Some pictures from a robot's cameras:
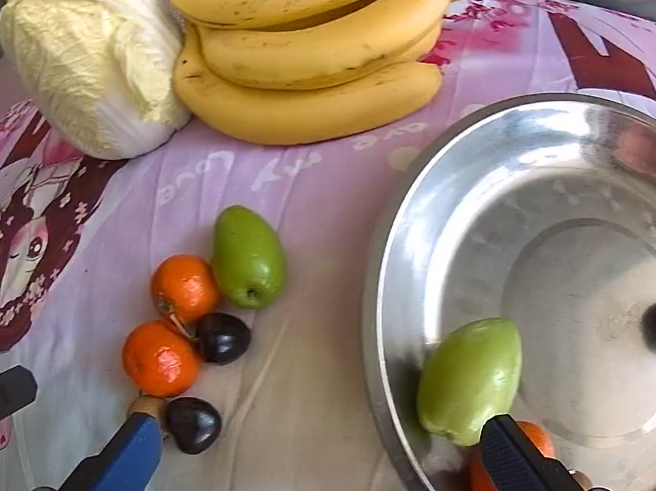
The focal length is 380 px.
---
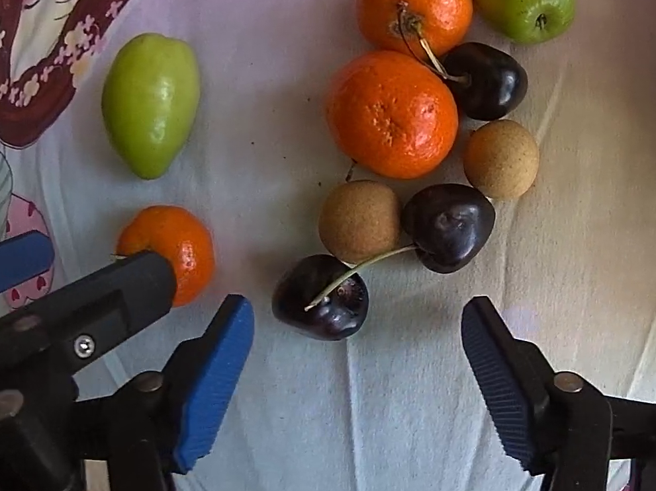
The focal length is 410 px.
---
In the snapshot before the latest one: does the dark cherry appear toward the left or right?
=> left
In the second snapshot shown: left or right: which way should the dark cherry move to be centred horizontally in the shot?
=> left
